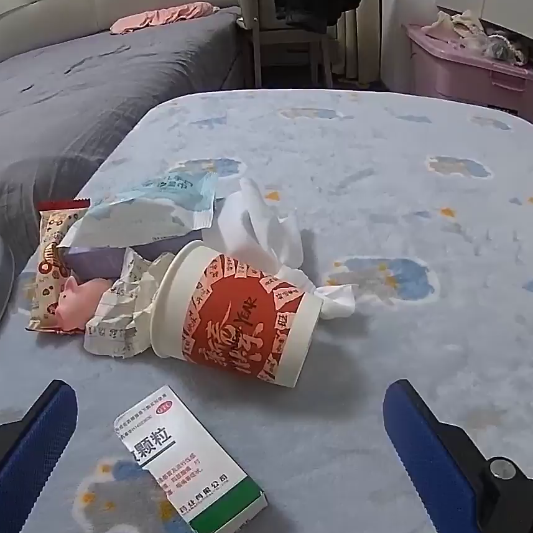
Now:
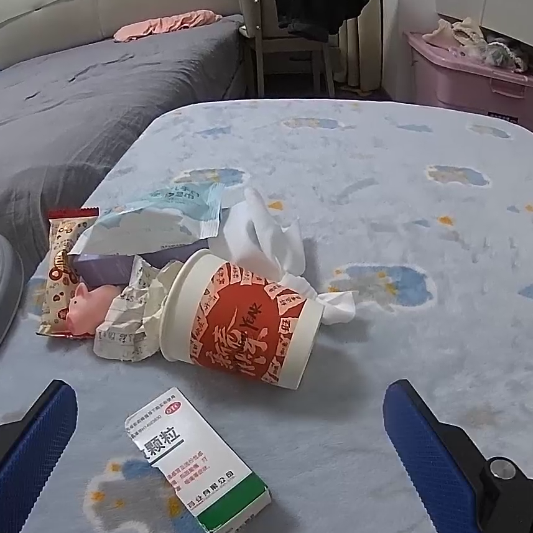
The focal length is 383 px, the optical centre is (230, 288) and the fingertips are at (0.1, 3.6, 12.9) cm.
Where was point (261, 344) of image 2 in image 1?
[256, 341]
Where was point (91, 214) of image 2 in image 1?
[82, 206]
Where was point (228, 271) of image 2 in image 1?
[222, 263]
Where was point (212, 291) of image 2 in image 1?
[205, 285]
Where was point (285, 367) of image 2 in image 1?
[281, 364]
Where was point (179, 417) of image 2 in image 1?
[170, 416]
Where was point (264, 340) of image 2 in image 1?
[260, 336]
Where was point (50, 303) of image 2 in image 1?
[39, 297]
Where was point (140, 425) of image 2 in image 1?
[130, 425]
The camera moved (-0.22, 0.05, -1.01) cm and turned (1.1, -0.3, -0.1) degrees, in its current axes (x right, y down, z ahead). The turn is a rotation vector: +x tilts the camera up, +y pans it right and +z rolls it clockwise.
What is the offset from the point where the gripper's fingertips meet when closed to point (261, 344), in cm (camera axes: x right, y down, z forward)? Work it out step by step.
In image 1: (256, 341)
Lens distortion: small
Without the rotation = (256, 341) rotated by (-1.1, 0.3, 0.1) degrees = (258, 349)
Parallax in y = 349 - 344 = 5 px, too small to triangulate
Estimated depth ~ 20.0 cm
Right of the camera = (x - centre x) * depth / focal length = (261 - 230) * 20.0 / 383 = 1.6 cm
Down from the camera = (y - centre y) * depth / focal length = (344 - 288) * 20.0 / 383 = 2.9 cm
From the fingertips = (right, down, depth) - fingertips = (1.6, 2.9, 20.0) - (0.1, 3.6, 12.9) = (1.5, -0.7, 7.1) cm
Would the fingertips close on that exact spot? no
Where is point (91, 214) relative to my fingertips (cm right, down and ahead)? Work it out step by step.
In image 1: (82, 206)
Lens distortion: too large to triangulate
Estimated depth ~ 32.9 cm
Right of the camera ~ -12.7 cm
Down from the camera ~ -6.7 cm
From the fingertips = (right, down, depth) - fingertips = (-12.7, -6.7, 32.9) - (0.1, 3.6, 12.9) = (-12.8, -10.3, 20.0) cm
Would the fingertips close on that exact spot? no
